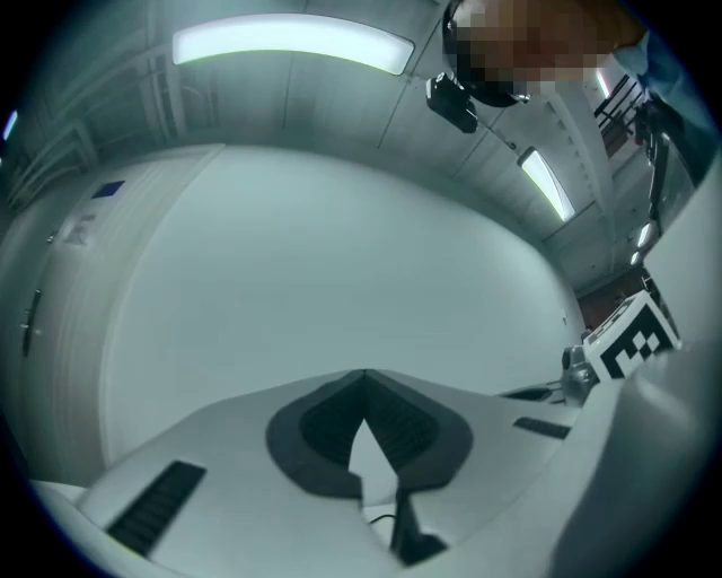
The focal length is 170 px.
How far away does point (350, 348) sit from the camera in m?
0.386

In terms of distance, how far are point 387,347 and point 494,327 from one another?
549 millimetres

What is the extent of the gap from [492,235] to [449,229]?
0.517 m

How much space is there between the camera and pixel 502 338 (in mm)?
617

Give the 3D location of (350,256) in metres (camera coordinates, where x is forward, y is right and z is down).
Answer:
(0.497, -0.033, -0.090)

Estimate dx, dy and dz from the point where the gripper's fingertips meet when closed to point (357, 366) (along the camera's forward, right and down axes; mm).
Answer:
(263, -18, 130)

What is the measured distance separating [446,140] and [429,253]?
0.943 metres

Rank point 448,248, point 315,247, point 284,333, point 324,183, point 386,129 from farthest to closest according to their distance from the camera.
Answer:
point 386,129 > point 448,248 > point 324,183 > point 315,247 > point 284,333

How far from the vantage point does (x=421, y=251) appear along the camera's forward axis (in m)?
0.625

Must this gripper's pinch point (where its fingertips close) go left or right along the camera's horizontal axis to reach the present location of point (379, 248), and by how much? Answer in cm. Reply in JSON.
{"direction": "right", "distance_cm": 5.2}

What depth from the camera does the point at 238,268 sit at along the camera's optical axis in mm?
359

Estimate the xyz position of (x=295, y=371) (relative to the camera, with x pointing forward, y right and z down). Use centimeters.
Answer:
(31.9, -13.8, 17.7)

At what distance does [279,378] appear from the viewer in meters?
0.302

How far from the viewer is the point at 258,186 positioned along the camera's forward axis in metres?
0.481

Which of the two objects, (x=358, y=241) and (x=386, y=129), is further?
(x=386, y=129)

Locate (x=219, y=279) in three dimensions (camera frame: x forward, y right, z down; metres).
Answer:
(0.330, -0.331, -0.018)

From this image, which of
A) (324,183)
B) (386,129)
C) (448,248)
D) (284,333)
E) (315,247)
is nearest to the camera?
(284,333)

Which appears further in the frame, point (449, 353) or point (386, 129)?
point (386, 129)

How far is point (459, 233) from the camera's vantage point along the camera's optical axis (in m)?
0.802

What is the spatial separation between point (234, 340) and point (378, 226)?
21.89 inches

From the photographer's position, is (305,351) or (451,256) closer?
(305,351)

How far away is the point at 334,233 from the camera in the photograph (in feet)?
1.683

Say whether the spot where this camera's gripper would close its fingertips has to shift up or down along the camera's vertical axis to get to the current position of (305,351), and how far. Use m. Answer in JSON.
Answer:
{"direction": "down", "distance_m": 0.087}

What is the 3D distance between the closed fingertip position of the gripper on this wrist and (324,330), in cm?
29.1

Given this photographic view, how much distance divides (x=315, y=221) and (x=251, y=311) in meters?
0.324

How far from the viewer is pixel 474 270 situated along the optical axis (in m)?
0.715

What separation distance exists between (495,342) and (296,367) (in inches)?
29.49
